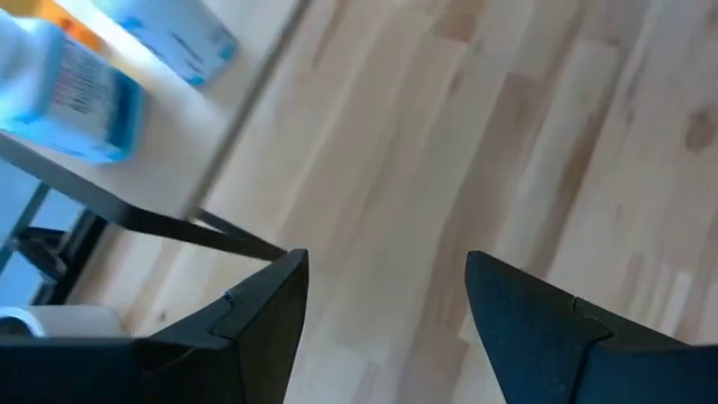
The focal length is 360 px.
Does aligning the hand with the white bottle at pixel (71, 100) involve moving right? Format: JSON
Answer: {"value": false}
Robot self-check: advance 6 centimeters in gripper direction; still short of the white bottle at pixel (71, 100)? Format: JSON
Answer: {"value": true}
